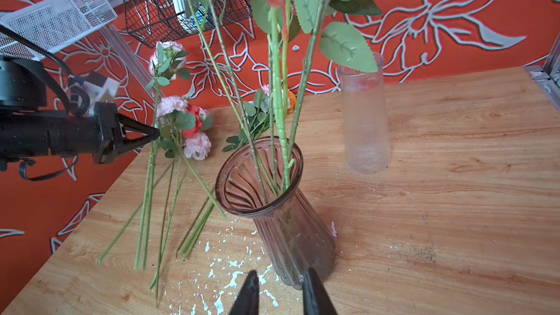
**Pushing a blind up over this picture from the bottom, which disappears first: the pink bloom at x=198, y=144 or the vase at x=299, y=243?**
the vase

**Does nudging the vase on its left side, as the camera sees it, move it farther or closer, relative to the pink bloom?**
farther

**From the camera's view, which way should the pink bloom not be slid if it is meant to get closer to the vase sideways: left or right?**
left

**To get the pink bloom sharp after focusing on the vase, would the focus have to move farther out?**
yes

